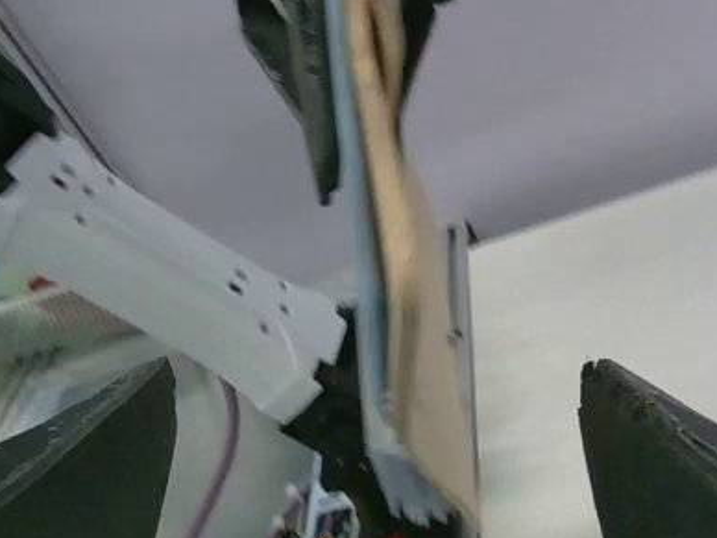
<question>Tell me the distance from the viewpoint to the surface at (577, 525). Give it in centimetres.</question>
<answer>47.5</answer>
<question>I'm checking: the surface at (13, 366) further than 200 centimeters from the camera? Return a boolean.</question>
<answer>false</answer>
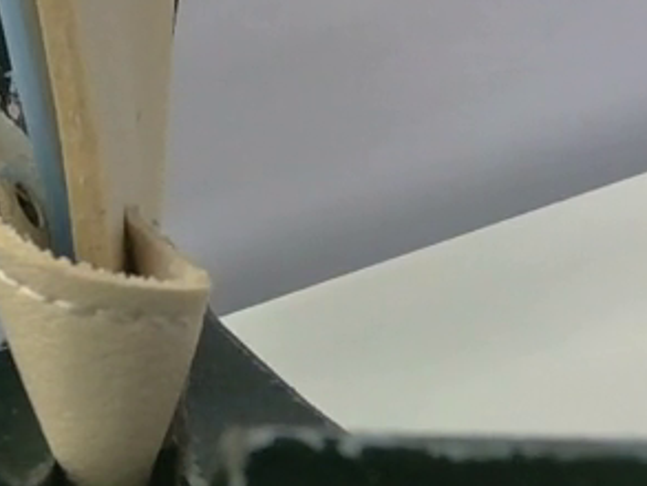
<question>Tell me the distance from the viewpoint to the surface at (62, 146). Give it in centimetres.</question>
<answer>7.8</answer>
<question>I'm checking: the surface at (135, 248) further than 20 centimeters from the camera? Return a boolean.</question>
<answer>false</answer>
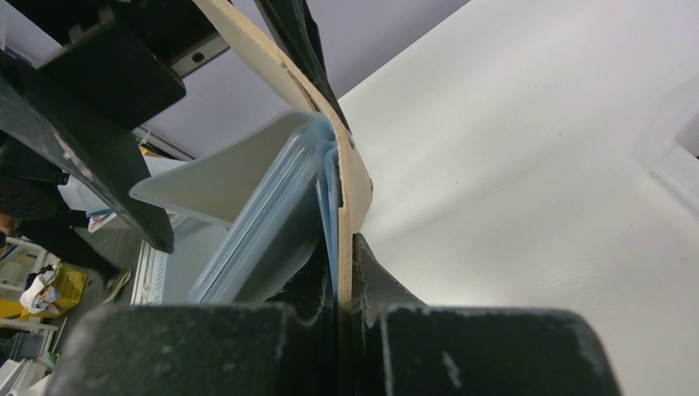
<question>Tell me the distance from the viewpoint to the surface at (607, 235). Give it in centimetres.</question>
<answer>33.0</answer>
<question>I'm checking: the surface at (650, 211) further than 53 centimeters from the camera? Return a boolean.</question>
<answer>false</answer>
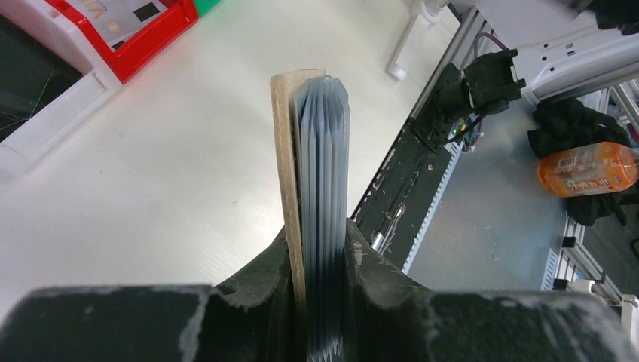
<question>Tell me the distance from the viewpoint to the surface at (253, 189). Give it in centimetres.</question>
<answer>40.2</answer>
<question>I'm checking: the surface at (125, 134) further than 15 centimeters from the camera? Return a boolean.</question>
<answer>true</answer>
